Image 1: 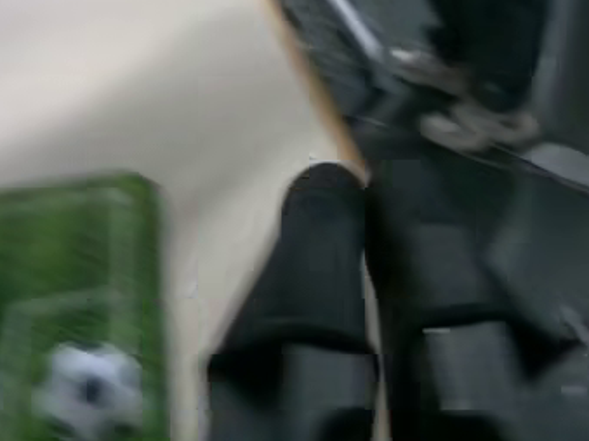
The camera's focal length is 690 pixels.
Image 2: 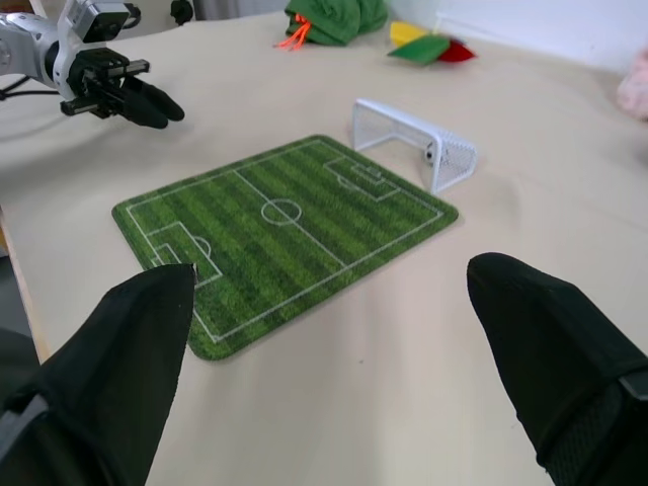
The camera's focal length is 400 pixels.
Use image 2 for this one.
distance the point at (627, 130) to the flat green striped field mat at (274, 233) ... 42.3 centimetres.
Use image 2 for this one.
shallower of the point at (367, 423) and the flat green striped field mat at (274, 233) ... The point at (367, 423).
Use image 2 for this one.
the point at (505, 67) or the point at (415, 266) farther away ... The point at (505, 67).
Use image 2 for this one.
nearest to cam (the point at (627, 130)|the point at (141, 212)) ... The point at (141, 212).
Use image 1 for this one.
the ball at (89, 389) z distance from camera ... 16.9 centimetres.
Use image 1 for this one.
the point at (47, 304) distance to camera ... 20.1 centimetres.
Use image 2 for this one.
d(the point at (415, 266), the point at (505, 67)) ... 49.1 centimetres.
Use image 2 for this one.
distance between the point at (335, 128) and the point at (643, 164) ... 31.4 centimetres.
